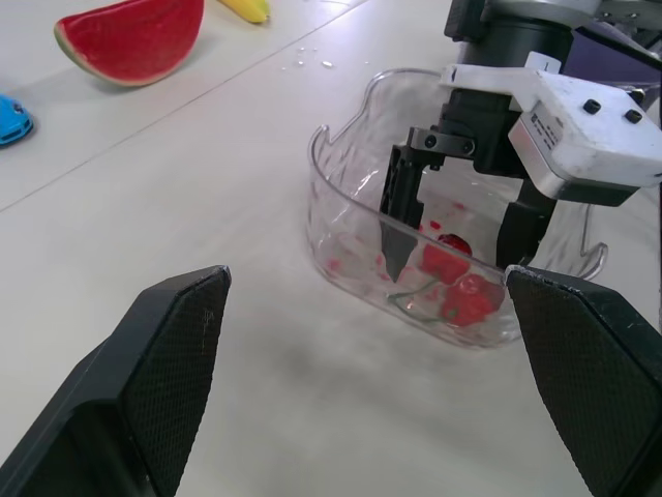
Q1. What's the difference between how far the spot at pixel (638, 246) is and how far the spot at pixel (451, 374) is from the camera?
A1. I'd say 8.6 cm.

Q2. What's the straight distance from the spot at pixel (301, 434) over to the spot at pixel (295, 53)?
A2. Looks like 38.4 cm.

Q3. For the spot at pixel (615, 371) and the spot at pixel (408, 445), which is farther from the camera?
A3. The spot at pixel (408, 445) is further.

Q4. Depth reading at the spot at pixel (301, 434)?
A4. The spot at pixel (301, 434) sits about 18.4 cm away.

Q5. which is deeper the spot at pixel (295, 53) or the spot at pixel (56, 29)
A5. Probably the spot at pixel (295, 53).

